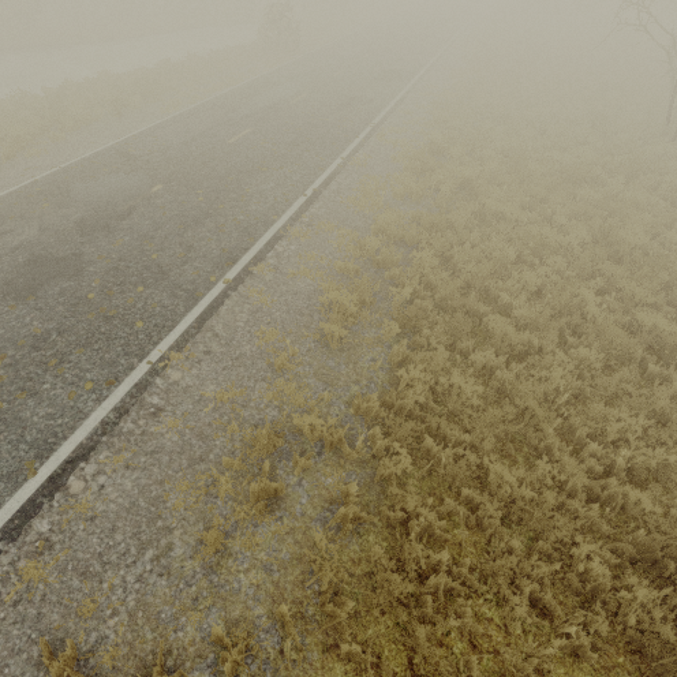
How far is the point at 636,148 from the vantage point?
1569 cm

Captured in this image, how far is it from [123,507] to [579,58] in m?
32.7

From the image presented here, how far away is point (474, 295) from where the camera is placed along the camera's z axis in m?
8.86

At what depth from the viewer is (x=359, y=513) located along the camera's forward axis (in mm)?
5098

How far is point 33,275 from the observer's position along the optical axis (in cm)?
809

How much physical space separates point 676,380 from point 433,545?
494 cm

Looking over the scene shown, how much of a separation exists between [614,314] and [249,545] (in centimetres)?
748

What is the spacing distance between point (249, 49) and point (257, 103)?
11553mm

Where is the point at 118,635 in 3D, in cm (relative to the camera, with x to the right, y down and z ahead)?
(-218, 293, 422)

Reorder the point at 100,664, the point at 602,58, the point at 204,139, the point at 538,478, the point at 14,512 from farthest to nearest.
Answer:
the point at 602,58 > the point at 204,139 > the point at 538,478 > the point at 14,512 > the point at 100,664

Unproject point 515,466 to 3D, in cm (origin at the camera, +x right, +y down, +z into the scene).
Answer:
(241, 175, 613)

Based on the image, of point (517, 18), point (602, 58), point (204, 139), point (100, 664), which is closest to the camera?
point (100, 664)

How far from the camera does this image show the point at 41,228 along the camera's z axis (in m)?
9.41

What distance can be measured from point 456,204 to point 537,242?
2.78 m

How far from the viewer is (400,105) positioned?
18478 mm

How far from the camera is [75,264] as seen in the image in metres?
8.43

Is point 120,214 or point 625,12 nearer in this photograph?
point 120,214

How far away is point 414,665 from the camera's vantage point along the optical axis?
4378mm

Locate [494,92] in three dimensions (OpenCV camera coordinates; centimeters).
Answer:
(690, -1097, 1974)

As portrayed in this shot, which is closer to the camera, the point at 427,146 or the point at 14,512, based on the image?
the point at 14,512
